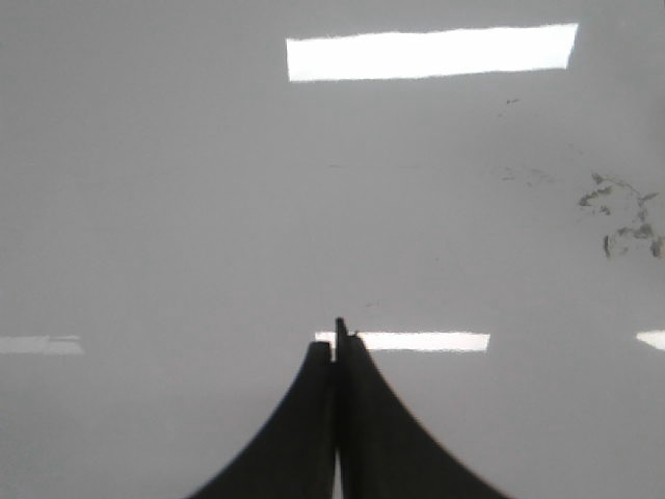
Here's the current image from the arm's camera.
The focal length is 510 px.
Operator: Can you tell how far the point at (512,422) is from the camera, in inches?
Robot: 12.4 inches
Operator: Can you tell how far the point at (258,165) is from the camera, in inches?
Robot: 14.5 inches
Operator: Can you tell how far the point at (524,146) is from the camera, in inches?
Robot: 14.2 inches
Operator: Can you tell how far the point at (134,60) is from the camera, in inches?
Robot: 15.4 inches
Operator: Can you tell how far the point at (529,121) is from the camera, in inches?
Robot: 14.4 inches
